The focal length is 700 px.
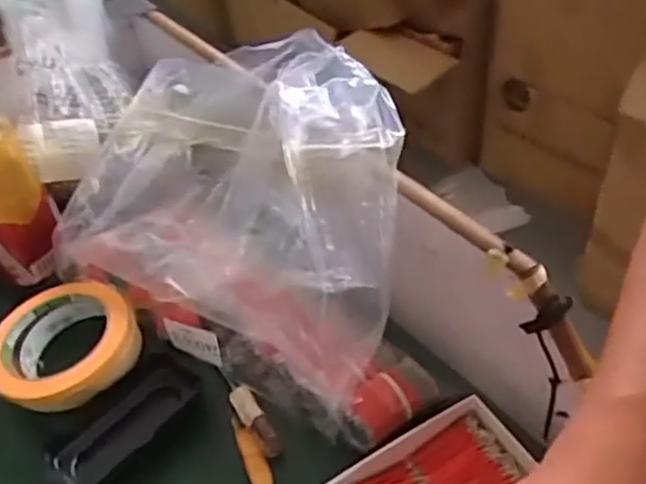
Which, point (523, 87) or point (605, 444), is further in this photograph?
point (523, 87)

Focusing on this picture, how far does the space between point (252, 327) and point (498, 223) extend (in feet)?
4.16

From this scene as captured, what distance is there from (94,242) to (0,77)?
182 millimetres

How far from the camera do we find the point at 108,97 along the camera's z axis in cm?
58.5

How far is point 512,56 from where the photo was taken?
1424mm

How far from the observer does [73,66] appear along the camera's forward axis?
1.957 feet

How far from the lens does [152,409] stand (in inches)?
19.40

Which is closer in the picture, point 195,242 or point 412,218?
point 412,218

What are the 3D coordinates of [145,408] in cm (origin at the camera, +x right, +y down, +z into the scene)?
(-12.6, 11.9, 49.2)

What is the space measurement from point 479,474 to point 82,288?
314 millimetres

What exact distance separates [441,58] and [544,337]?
1353 mm

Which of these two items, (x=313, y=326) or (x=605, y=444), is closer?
(x=605, y=444)

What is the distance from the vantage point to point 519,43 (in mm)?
1275

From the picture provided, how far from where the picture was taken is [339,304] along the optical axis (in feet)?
1.53

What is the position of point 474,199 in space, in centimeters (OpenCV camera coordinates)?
(34.9, -9.8, 161.1)

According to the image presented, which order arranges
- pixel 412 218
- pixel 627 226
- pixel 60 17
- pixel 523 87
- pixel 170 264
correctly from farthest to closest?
1. pixel 523 87
2. pixel 627 226
3. pixel 60 17
4. pixel 170 264
5. pixel 412 218

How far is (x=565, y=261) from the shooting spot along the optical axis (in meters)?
1.69

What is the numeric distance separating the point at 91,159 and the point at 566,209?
130.0 cm

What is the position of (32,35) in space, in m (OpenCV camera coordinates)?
(-0.235, -0.166, 0.560)

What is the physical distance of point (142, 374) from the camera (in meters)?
0.49

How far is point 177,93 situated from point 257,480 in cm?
28.7

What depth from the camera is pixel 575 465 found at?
274mm

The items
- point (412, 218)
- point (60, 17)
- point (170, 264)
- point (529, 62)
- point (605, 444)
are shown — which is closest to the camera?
point (605, 444)
